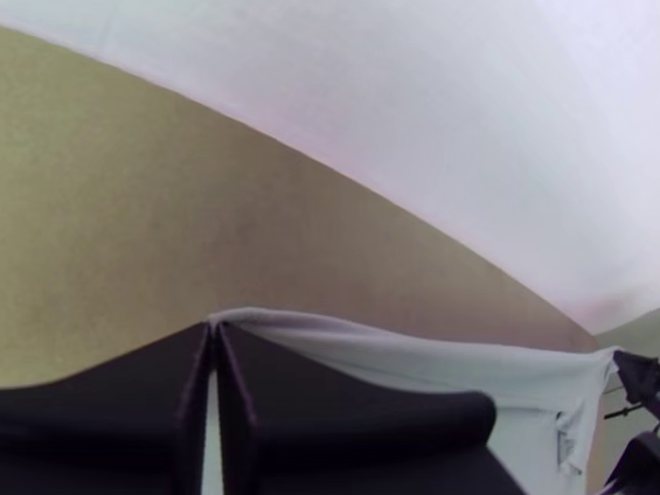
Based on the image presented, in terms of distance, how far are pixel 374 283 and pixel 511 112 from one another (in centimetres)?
14.9

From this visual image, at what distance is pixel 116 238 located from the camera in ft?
0.50

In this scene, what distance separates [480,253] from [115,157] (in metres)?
0.34

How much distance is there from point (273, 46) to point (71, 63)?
10.9cm

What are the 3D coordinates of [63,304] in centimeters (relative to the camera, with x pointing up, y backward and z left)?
(-2.3, -12.8, 9.9)

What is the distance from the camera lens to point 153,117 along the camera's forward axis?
18.5 centimetres

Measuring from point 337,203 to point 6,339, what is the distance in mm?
200

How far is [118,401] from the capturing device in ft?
0.14

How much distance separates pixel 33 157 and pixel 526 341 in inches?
18.54

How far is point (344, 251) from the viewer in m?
0.25

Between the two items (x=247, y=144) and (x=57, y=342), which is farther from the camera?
(x=247, y=144)

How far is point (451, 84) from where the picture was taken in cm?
22.6

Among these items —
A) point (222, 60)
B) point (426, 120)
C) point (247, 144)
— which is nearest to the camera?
point (222, 60)

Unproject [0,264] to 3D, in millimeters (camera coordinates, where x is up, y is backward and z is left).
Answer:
(-8, -114, 121)

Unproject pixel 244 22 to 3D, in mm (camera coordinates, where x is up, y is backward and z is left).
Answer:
(115, -180, 37)

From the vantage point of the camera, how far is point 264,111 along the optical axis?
0.773 ft

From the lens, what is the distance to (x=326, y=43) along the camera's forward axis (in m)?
0.20

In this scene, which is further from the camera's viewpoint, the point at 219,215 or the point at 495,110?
the point at 495,110

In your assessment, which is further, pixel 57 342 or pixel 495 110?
pixel 495 110

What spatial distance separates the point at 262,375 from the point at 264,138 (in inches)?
7.67

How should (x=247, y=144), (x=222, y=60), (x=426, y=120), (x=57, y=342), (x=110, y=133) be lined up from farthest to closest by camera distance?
(x=426, y=120) → (x=247, y=144) → (x=222, y=60) → (x=110, y=133) → (x=57, y=342)

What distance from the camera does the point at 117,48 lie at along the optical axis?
0.18 metres

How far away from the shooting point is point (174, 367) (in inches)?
2.51
